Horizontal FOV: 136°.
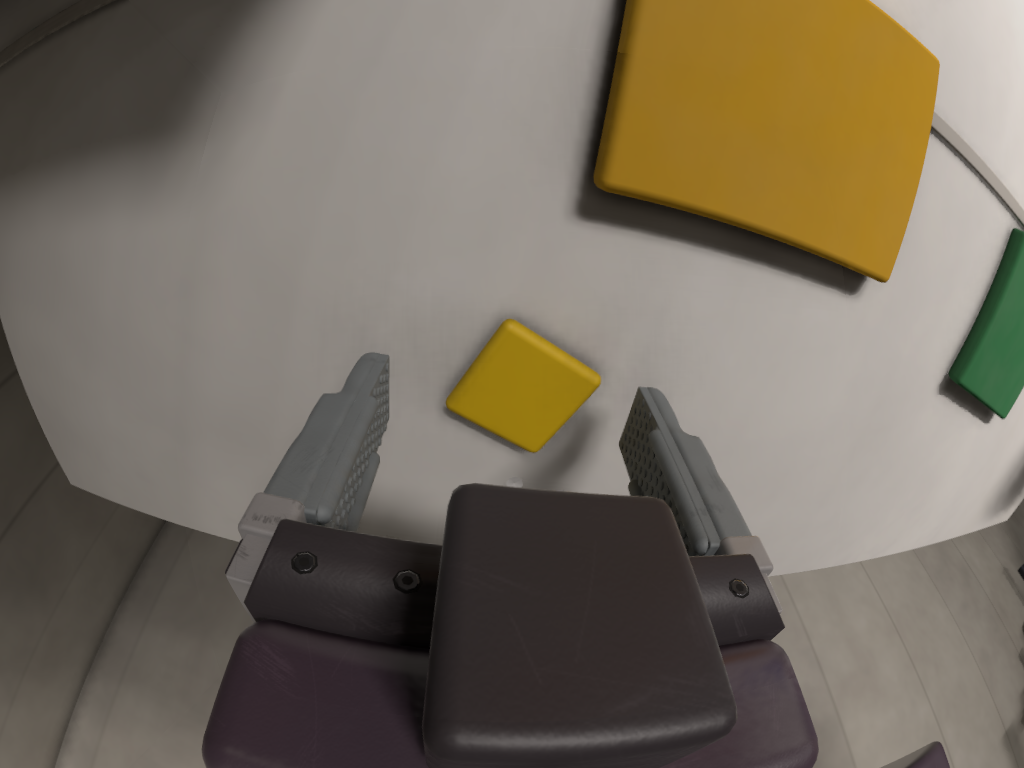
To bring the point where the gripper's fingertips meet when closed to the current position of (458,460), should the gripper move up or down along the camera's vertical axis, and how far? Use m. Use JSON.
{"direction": "down", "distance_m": 0.031}

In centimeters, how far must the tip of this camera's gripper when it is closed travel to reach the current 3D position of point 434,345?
4.2

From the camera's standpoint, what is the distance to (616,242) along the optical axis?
0.152 metres

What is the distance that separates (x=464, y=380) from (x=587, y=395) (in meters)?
0.052

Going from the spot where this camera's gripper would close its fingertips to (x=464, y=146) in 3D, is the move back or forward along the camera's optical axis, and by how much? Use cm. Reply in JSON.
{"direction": "back", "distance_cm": 2.6}

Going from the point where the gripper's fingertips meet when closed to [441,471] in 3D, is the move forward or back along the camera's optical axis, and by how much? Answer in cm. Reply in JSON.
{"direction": "forward", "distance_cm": 5.3}

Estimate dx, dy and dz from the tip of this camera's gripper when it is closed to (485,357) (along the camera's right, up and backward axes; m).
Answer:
(-0.010, 0.017, -0.010)

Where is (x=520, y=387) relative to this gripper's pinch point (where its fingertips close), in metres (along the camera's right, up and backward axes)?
(0.004, 0.005, -0.018)

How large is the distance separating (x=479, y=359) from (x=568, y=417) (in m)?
0.047

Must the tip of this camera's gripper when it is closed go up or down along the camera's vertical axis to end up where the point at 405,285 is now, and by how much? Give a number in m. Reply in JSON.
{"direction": "up", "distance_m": 0.045}

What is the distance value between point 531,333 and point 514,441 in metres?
0.052

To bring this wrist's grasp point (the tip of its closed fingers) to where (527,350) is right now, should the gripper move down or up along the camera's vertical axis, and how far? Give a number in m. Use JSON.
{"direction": "up", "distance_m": 0.020}

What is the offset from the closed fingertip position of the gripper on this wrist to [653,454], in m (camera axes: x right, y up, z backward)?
(0.046, -0.016, 0.026)

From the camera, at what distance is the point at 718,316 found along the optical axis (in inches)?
6.62

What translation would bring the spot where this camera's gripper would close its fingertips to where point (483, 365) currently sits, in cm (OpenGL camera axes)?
(-1.1, 1.4, -1.2)

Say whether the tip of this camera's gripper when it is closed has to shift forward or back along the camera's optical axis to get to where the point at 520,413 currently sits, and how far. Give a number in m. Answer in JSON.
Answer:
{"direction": "forward", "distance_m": 0.025}

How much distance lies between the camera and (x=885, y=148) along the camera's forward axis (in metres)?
0.109

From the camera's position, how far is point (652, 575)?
0.045 meters

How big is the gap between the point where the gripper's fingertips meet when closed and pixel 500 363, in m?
0.019

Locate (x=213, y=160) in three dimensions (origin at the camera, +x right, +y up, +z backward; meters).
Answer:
(-0.118, 0.089, -0.126)
